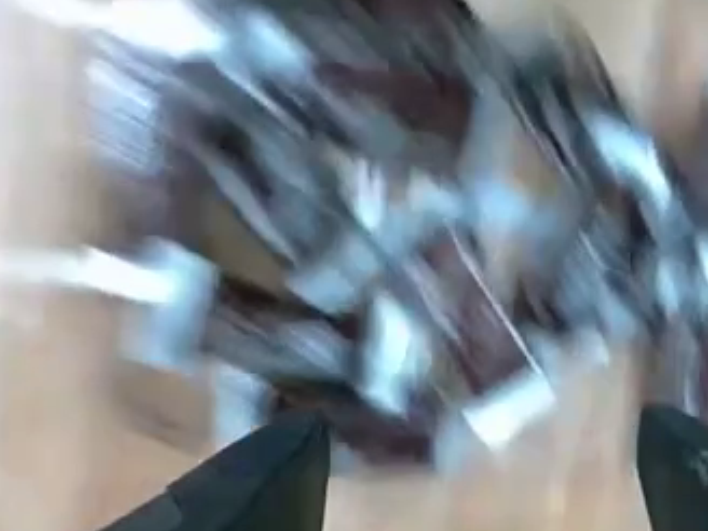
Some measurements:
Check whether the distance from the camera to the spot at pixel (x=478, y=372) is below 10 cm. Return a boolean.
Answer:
False
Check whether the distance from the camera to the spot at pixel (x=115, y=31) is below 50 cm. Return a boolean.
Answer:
True
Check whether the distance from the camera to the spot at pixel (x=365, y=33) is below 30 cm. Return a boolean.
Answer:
True
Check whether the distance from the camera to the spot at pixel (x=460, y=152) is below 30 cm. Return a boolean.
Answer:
True
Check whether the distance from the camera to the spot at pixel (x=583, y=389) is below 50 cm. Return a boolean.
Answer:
True
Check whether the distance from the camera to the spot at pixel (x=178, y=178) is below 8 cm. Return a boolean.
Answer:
False
